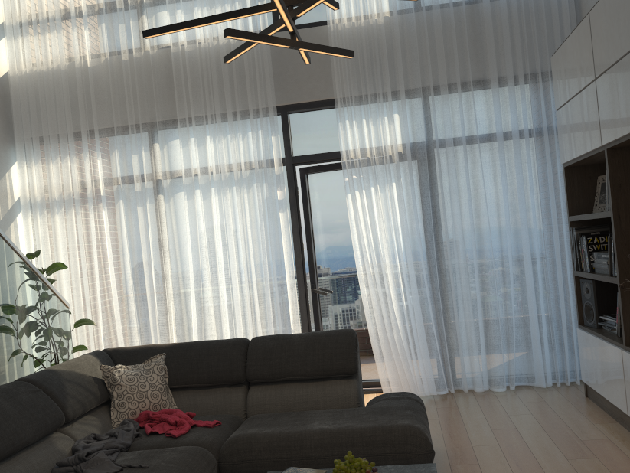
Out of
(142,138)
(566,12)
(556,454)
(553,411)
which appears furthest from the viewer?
(142,138)

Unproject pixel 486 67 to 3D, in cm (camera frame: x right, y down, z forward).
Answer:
(135, -133, 539)

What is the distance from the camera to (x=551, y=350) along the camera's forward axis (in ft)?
17.7

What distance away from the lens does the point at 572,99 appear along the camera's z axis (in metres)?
4.50

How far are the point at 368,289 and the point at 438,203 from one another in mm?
887

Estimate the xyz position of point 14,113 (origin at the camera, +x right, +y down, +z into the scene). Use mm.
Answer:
(-2580, -1056, 5803)

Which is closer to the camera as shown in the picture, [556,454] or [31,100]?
[556,454]

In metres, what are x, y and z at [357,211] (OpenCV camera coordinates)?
(0.33, -0.20, 5.38)

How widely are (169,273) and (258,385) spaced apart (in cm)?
204

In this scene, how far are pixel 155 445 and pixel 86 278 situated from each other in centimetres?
281

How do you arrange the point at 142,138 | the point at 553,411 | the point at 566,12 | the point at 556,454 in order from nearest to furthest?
the point at 556,454 < the point at 553,411 < the point at 566,12 < the point at 142,138

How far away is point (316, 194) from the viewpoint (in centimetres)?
599

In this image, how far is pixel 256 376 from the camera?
152 inches

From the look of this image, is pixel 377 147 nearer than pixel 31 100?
Yes

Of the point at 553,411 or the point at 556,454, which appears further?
the point at 553,411

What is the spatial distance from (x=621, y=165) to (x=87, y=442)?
3268mm

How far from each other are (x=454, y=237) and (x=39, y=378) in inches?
131

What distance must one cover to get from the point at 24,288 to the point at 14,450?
3.96 feet

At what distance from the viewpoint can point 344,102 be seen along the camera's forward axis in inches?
221

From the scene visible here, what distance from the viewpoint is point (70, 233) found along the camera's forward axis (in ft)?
18.8

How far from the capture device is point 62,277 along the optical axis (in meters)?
5.79

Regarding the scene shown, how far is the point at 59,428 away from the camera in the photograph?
3281 millimetres

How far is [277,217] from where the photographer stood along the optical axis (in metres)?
5.67
